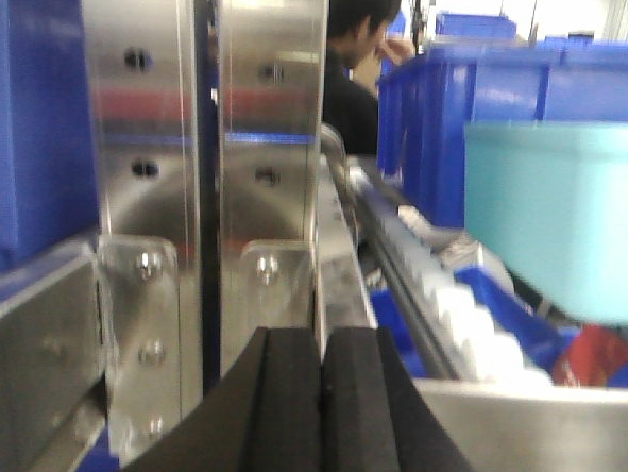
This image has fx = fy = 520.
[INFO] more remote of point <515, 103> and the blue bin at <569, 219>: point <515, 103>
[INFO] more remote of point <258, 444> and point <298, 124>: point <298, 124>
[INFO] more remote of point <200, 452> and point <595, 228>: point <595, 228>
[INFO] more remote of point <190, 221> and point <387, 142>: point <387, 142>
